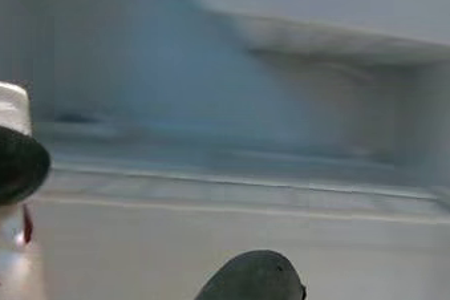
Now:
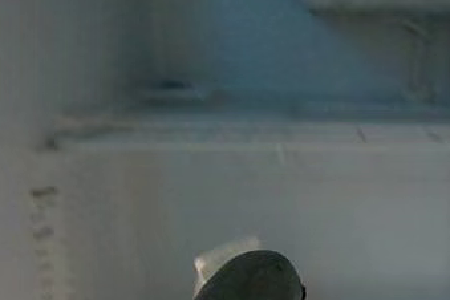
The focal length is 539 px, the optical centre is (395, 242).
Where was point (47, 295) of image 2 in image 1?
out of view
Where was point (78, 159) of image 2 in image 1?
out of view
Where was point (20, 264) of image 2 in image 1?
out of view
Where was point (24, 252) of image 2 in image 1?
out of view
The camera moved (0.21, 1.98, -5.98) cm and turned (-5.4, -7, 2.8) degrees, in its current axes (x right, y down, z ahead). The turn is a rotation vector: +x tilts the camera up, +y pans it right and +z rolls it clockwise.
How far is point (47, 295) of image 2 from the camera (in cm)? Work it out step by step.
Match in image 1: out of view, so can't triangulate
Depth by eye ≈ 35.4 cm
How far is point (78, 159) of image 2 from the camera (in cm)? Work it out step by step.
Match in image 1: out of view, so can't triangulate
Depth by eye ≈ 38.7 cm
